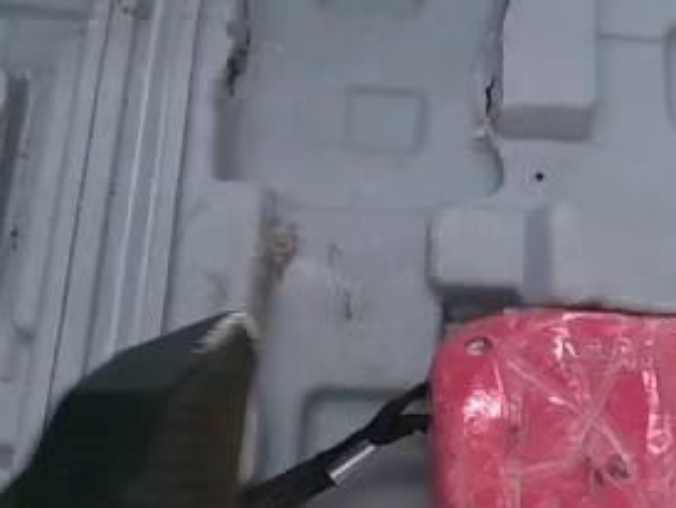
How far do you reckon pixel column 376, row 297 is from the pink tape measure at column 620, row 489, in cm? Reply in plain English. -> As the crow flies, pixel column 376, row 297 to the pink tape measure at column 620, row 489 is 5.7 cm.
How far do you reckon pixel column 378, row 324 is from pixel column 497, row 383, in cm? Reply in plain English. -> As the crow flies, pixel column 378, row 324 to pixel column 497, row 383 is 3.1 cm.
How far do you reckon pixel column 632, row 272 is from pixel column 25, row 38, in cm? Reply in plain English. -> As the crow flies, pixel column 632, row 272 to pixel column 25, row 38 is 12.0 cm.
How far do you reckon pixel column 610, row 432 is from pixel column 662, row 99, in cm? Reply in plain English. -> As the crow flies, pixel column 610, row 432 to pixel column 662, row 99 is 7.8 cm.
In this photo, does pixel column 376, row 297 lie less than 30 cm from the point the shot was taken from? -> yes
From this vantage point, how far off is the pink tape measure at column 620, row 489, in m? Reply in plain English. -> Measured from the camera, the pink tape measure at column 620, row 489 is 0.138 m away.
